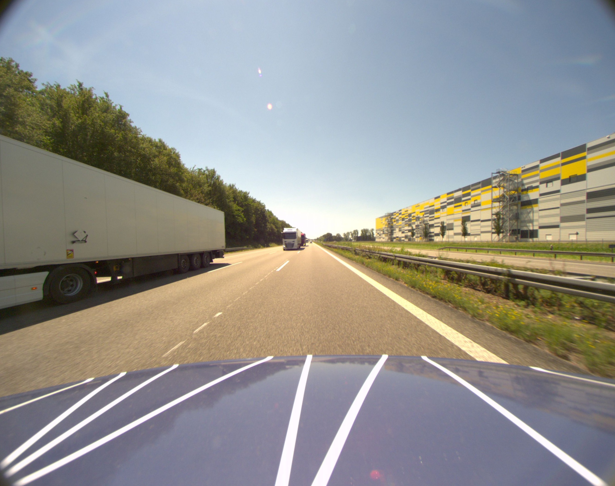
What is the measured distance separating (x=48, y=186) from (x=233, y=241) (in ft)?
143

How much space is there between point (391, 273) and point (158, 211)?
35.0 ft

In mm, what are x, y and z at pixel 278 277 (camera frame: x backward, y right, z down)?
(-10227, -1321, 1597)

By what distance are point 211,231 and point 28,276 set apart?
30.5 feet

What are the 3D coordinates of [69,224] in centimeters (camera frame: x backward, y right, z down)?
(-616, -651, -51)

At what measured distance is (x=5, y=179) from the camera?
16.1ft

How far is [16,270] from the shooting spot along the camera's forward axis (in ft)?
16.4

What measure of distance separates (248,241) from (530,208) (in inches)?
3811

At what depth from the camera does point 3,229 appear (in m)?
4.87

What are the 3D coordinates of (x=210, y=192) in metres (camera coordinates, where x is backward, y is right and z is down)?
(-42.21, -18.30, -9.50)

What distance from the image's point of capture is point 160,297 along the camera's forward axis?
280 inches

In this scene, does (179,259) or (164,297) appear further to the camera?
(179,259)

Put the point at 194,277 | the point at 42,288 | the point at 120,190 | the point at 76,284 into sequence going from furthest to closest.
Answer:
the point at 194,277
the point at 120,190
the point at 76,284
the point at 42,288

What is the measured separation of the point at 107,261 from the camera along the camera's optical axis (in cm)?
727

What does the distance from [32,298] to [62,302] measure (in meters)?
0.68

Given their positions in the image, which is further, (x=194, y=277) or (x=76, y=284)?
(x=194, y=277)

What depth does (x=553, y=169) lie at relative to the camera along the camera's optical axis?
70528 mm

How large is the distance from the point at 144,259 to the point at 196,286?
7.59ft

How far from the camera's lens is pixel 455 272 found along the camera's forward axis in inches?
276

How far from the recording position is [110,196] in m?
7.45

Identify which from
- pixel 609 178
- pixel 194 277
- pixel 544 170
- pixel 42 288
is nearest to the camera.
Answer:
pixel 42 288

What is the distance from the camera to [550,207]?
234 ft

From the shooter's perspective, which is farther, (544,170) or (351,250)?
(544,170)
